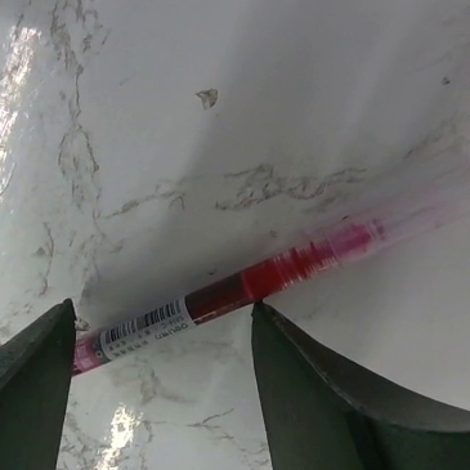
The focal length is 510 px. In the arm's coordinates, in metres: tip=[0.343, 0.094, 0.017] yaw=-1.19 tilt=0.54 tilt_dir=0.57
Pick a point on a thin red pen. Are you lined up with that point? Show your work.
Thin red pen: at (249, 285)
Spot straight below the gripper: (163, 314)
Offset right in the picture: about 0.025 m
Offset up in the picture: about 0.011 m
Picture right, in the arm's axes = (cos(yaw), sin(yaw)) = (cos(-1.19), sin(-1.19)) = (0.372, -0.928)
Picture up, in the arm's axes = (-sin(yaw), cos(yaw)) = (0.928, 0.372)
Move = offset right * picture right + offset up * picture up = 0.025 * (0.372, -0.928) + 0.011 * (0.928, 0.372) = (0.020, -0.019) m
Goal = tip + move = (0.343, 0.094) + (0.020, -0.019) = (0.363, 0.075) m
Distance to move = sqrt(0.020^2 + (-0.019)^2) = 0.028 m
Lined up (within 0.02 m)? 0.028 >= 0.02, so no
